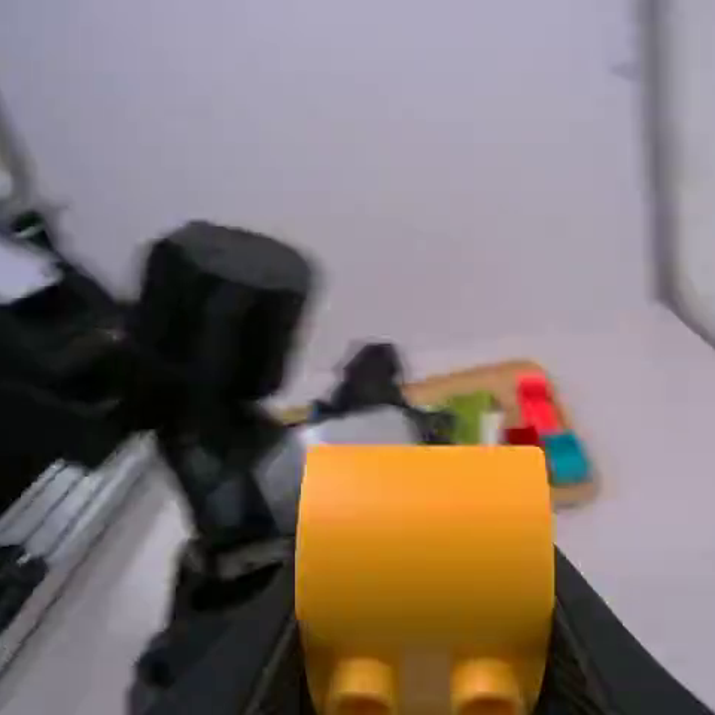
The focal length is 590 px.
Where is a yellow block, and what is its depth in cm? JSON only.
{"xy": [423, 596], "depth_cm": 7.2}
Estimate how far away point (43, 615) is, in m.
0.483
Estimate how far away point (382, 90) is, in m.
0.703
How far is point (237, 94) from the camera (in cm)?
70.3
